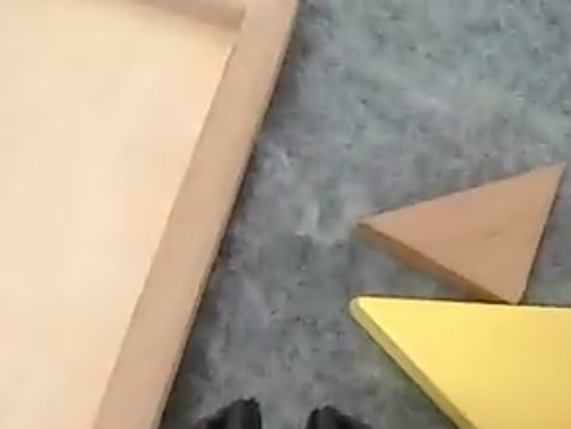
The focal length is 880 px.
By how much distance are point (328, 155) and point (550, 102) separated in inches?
2.07

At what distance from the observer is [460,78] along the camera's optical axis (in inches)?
7.65

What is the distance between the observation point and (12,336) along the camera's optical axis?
0.524ft

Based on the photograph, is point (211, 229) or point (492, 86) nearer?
point (211, 229)

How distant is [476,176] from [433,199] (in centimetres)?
1.1

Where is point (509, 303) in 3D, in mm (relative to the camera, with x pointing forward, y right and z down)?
(167, 43, 17)

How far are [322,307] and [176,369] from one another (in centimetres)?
3.2

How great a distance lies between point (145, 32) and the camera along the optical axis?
18.7 cm

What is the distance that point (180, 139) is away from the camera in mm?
179

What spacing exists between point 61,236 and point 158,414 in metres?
0.04

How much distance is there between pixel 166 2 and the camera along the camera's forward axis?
18.7 cm

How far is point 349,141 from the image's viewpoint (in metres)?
0.18

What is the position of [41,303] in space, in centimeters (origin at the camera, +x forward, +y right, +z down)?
(16.3, -4.5, 1.6)

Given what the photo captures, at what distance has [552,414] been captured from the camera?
158 millimetres

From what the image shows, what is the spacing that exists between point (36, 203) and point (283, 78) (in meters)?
0.06

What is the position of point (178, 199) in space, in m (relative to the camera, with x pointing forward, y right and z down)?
(0.168, -0.020, -0.003)

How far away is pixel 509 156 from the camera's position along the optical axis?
188 millimetres

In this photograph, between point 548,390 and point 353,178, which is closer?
point 548,390

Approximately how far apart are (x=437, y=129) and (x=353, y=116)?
0.060 feet

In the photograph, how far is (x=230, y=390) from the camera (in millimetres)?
162

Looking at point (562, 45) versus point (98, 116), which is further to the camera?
point (562, 45)
